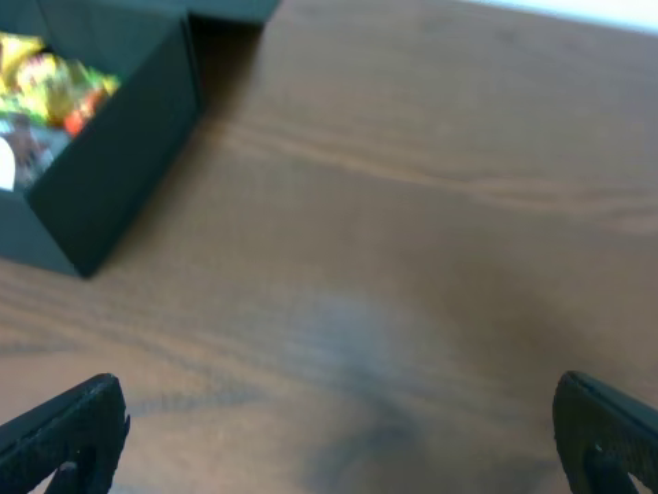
distance, fingertips to the box at <52, 227> (centimeters): 20
